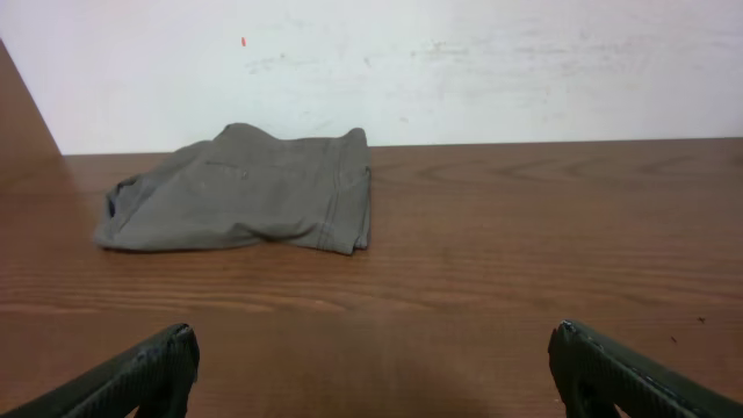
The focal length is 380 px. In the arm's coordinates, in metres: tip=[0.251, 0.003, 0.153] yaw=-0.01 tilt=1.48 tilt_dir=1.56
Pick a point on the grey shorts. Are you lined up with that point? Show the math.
Grey shorts: at (245, 192)
Spot straight below the gripper: below the picture
Offset right in the picture ≈ -0.151 m
Offset up in the picture ≈ 0.323 m
Picture right, in the arm's axes = (cos(yaw), sin(yaw)) = (cos(-0.01), sin(-0.01)) = (1.000, -0.010)
Picture up, in the arm's axes = (-sin(yaw), cos(yaw)) = (0.010, 1.000)
Move = offset right × picture right + offset up × picture up = -0.151 × (1.000, -0.010) + 0.323 × (0.010, 1.000) = (-0.148, 0.325) m
Target = tip + move = (0.251, 0.003) + (-0.148, 0.325) = (0.103, 0.328) m
Distance to move = √((-0.148)² + 0.325²) = 0.357 m
Lined up (within 0.02 m)? 0.357 ≥ 0.02, so no
